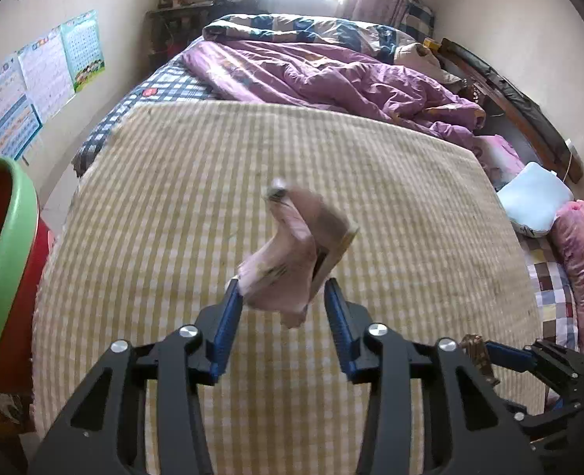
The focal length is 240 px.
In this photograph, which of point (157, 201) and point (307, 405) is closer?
point (307, 405)

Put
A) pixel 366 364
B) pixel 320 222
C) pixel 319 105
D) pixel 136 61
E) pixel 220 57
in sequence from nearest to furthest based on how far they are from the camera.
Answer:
pixel 366 364 < pixel 320 222 < pixel 319 105 < pixel 220 57 < pixel 136 61

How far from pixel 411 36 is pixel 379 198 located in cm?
269.6

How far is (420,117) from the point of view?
0.856 metres

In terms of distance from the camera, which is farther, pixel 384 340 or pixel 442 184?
pixel 442 184

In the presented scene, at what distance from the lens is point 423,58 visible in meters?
1.068

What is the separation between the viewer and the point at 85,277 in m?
0.123

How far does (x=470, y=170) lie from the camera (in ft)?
0.927

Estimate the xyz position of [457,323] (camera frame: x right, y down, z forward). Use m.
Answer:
(0.140, 0.074, 0.159)

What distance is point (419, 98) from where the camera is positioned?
85.1 cm

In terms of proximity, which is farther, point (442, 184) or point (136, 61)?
point (136, 61)

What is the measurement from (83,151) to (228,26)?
1.153 m

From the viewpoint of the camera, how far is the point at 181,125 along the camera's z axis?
213mm

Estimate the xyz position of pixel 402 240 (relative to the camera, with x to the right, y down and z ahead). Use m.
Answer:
(0.094, 0.004, 0.191)

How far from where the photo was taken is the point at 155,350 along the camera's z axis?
0.233 feet

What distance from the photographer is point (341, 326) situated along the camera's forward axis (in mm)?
89

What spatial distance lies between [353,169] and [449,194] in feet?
0.435

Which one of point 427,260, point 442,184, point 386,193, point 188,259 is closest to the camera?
point 188,259

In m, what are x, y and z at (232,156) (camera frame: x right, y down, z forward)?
(-0.053, -0.072, 0.204)

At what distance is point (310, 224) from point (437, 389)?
0.089m

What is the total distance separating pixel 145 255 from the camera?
14.4cm

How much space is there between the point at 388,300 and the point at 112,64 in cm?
234.4

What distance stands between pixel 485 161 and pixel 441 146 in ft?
2.703
